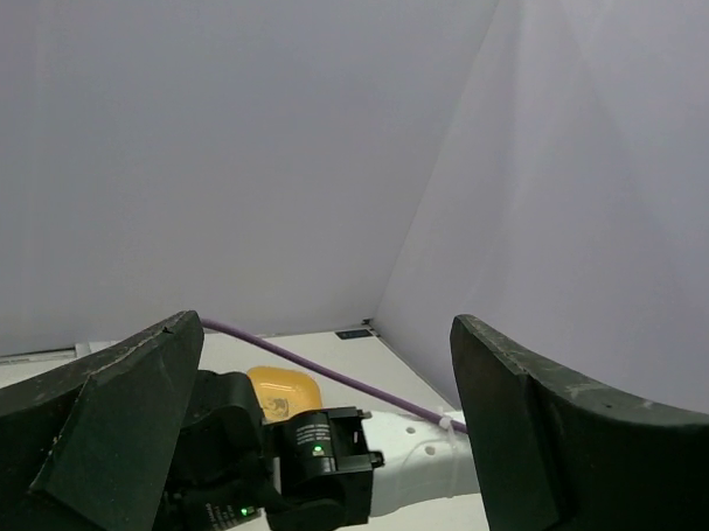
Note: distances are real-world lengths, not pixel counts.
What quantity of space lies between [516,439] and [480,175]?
3.242 ft

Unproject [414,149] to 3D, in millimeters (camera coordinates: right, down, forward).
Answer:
(136, -265, 1062)

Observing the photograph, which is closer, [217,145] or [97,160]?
[97,160]

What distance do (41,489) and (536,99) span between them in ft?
3.32

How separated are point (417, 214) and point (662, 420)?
3.662ft

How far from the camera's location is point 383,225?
1127 mm

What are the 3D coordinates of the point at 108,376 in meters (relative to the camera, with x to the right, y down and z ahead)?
(-0.050, 0.023, 0.091)

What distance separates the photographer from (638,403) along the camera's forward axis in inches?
3.05

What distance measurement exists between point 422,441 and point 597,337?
2.084 ft

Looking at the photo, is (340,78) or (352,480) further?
(340,78)

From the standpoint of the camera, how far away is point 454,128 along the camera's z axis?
107.2 centimetres

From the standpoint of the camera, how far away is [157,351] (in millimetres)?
114

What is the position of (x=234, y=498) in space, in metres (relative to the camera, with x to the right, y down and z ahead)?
(-0.080, 0.156, 0.300)

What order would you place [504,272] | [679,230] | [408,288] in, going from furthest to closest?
[408,288], [504,272], [679,230]

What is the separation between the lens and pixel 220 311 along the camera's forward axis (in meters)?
0.97

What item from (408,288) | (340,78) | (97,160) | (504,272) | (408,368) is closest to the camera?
(97,160)

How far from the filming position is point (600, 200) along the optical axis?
83.0 cm

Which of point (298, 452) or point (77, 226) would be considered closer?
point (298, 452)

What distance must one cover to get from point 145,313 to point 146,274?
8.6cm

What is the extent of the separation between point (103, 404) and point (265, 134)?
797mm

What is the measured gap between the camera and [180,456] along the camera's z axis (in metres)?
0.28

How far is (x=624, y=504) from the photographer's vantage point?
2.42 inches

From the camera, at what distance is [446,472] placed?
13.36 inches
